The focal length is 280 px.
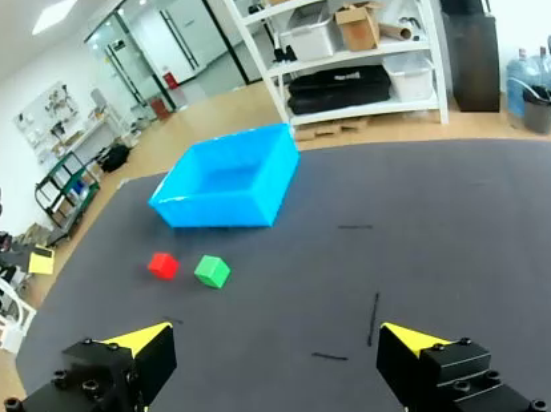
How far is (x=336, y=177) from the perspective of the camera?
1.396 feet

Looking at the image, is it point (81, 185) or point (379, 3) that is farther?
point (81, 185)

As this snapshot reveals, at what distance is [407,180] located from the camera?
0.362 m

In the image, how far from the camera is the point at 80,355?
0.060m

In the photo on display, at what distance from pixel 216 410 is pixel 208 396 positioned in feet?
0.064

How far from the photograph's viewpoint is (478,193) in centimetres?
29.4

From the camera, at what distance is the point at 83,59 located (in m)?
3.695

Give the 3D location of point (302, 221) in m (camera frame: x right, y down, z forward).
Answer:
(0.037, 0.021, 0.387)

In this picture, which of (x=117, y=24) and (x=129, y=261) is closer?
(x=129, y=261)

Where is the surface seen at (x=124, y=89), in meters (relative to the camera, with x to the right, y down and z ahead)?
(-2.605, -2.067, 4.088)

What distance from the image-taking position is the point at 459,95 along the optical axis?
4.844 ft

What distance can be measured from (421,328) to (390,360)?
0.169 metres

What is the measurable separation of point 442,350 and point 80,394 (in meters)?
0.106

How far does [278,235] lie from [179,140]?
10.257 feet

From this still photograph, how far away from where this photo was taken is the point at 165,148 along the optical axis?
10.459 feet

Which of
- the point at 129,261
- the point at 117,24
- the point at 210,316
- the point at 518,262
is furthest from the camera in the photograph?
the point at 117,24

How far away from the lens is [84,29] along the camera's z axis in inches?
138.57

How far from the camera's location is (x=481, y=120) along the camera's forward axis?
4.654 ft

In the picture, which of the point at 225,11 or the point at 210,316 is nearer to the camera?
the point at 210,316

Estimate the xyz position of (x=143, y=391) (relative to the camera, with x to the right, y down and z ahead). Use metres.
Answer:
(-0.045, 0.060, 0.071)

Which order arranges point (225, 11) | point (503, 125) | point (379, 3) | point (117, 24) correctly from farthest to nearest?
point (117, 24), point (225, 11), point (379, 3), point (503, 125)

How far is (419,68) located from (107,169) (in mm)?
4242

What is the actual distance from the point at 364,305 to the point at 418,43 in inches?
63.33
